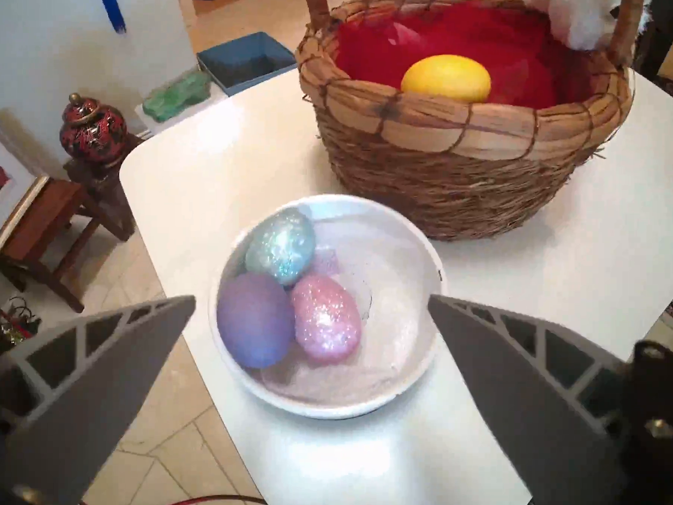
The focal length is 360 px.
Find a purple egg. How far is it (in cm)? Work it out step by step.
Position in the image: (255, 313)
Edge pixels: (237, 276), (275, 363)
Apparent size = sqrt((275 - 237)^2 + (363 - 276)^2) = 95 px
Real size ≈ 4.9 cm
Distance = focal length * real size / apparent size = 360 * 4.9 / 95 = 18.6 cm
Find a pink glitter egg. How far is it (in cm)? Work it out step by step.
Position in the image: (325, 310)
Edge pixels: (321, 275), (332, 363)
Apparent size = sqrt((332 - 321)^2 + (363 - 275)^2) = 89 px
Real size ≈ 4.9 cm
Distance = focal length * real size / apparent size = 360 * 4.9 / 89 = 19.8 cm
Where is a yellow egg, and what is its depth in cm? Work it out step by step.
Position in the image: (445, 75)
Edge pixels: (407, 69), (490, 83)
Apparent size = sqrt((490 - 407)^2 + (83 - 69)^2) = 84 px
Real size ≈ 5.0 cm
Distance = focal length * real size / apparent size = 360 * 5.0 / 84 = 21.4 cm
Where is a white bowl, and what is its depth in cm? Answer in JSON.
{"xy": [382, 251], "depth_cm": 25.2}
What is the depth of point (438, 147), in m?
0.20
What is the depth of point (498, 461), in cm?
18.3
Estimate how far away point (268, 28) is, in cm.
244.7
